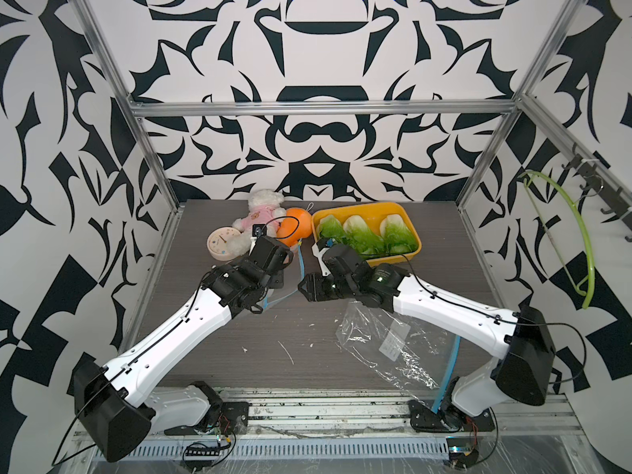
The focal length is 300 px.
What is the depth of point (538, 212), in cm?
85.1
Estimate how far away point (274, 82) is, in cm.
90.5
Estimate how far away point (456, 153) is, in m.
1.118
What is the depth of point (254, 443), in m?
0.715
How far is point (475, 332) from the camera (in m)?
0.462
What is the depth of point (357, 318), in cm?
87.9
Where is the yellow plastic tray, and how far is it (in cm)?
(381, 230), 108.2 cm
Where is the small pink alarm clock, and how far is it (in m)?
(217, 247), 1.051 m
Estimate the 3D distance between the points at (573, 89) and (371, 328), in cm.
81.2
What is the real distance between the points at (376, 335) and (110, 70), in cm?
105.9
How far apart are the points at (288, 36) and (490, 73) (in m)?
0.596
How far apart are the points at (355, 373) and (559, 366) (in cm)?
54.0
